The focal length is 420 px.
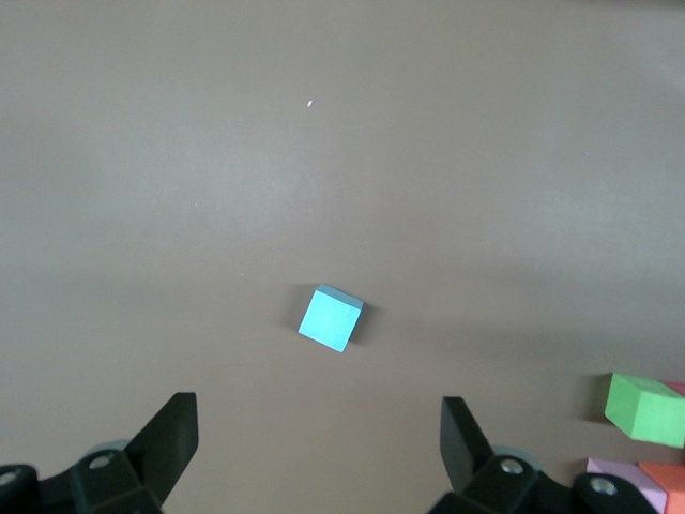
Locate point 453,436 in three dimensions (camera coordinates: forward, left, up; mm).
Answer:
(134, -35, -57)

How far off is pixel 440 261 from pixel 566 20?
337 mm

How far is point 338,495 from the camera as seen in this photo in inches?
23.35

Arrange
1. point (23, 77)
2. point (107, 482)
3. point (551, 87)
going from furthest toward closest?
point (23, 77)
point (551, 87)
point (107, 482)

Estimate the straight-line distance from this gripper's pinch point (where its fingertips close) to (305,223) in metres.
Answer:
0.415

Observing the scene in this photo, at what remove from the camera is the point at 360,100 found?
0.540 meters

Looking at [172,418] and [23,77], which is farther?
[23,77]

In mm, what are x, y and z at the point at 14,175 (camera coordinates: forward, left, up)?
(588, 474, 124)

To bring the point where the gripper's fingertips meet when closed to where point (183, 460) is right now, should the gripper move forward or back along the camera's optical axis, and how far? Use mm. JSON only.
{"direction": "back", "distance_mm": 25}

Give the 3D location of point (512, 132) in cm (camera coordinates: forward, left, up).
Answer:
(52.8, -21.3, 16.5)

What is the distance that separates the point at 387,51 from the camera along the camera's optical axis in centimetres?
53.1

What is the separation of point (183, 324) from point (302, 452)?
0.817 feet

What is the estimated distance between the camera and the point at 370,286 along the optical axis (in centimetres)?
56.1

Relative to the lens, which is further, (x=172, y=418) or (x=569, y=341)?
(x=569, y=341)

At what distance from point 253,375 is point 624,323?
0.505 m

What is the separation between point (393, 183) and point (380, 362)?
9.55 inches

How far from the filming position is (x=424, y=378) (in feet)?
1.859

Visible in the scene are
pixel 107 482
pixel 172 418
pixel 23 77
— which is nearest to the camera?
pixel 107 482

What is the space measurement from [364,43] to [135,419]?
2.030 ft

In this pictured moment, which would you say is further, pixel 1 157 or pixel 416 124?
pixel 1 157

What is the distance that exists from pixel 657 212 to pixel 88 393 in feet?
2.708

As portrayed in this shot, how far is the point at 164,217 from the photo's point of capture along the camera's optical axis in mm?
576

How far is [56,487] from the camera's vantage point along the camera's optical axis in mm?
101

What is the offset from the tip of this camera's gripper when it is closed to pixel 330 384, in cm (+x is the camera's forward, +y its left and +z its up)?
(41.5, 1.2, -11.0)

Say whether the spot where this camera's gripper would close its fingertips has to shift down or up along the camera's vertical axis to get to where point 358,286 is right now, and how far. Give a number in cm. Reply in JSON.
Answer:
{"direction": "up", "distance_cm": 2.9}

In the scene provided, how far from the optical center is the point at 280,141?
0.553 metres

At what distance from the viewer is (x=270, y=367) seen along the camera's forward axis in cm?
58.4
